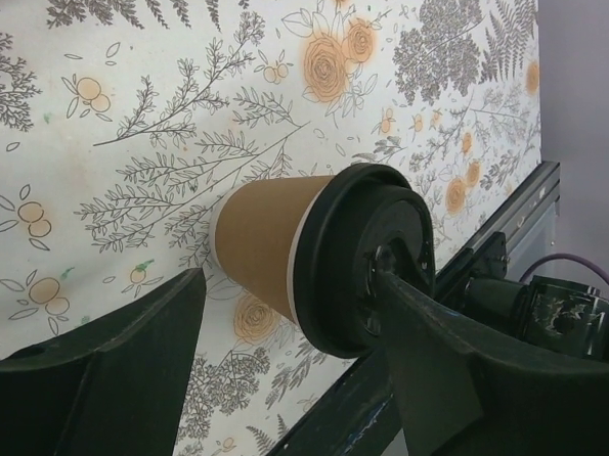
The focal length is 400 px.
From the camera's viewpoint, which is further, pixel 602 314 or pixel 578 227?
pixel 578 227

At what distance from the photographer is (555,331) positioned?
0.364m

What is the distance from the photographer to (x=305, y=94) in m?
0.266

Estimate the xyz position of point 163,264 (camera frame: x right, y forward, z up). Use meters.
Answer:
(-0.077, 0.217, -0.020)

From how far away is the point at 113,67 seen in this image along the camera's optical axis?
0.606ft

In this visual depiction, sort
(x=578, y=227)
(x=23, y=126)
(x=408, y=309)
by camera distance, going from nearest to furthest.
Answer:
(x=408, y=309)
(x=23, y=126)
(x=578, y=227)

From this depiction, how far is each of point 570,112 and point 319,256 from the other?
1.848 ft

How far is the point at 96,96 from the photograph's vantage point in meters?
0.182

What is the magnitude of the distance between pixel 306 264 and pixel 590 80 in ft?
1.824

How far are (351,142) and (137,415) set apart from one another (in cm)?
25.2

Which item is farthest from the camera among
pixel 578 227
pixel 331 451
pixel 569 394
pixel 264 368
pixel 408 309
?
pixel 578 227

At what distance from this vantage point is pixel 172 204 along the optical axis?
0.215 metres

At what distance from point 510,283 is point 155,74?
39.9cm

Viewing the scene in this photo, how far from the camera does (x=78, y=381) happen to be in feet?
0.203

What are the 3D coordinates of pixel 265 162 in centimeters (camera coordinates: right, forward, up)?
(-2.5, 25.3, 4.1)

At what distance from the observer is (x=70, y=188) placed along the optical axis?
0.180 m

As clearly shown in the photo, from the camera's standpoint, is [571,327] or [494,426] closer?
[494,426]

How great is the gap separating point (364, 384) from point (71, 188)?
0.297 meters

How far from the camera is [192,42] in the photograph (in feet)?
0.684

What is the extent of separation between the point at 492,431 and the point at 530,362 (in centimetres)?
1.3

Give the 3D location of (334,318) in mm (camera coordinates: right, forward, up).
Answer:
(12, 158, -36)

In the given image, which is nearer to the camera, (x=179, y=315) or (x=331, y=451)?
(x=179, y=315)

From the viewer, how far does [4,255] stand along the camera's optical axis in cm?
16.7
